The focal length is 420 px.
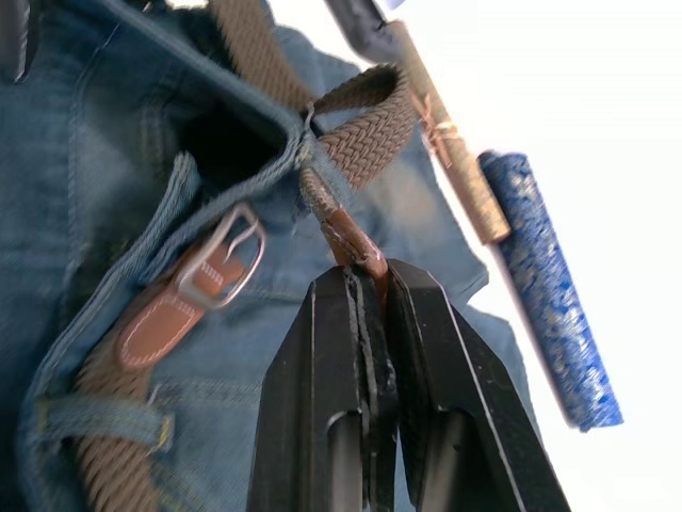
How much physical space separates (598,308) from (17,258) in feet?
2.127

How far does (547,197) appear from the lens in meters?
0.638

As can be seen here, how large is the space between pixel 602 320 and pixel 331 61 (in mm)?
494

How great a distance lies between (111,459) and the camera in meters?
0.107

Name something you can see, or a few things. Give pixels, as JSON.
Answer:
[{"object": "buckle", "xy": [218, 258]}]

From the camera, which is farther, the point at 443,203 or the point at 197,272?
the point at 443,203

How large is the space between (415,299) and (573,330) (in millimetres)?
568

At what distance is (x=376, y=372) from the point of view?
0.212 ft

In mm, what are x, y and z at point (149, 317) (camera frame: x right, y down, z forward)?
(-57, 20, 125)

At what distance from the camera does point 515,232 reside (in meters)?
0.607

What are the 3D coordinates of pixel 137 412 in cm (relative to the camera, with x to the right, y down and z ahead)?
(-5.6, 4.5, 11.5)

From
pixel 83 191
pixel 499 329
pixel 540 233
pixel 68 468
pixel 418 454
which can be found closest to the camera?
pixel 418 454

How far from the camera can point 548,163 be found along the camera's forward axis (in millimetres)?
643

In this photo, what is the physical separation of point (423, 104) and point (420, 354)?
628 millimetres

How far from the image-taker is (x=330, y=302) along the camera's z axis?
7.3 cm

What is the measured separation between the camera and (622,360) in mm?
558

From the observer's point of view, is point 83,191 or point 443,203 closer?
point 83,191

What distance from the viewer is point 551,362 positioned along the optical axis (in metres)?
0.564
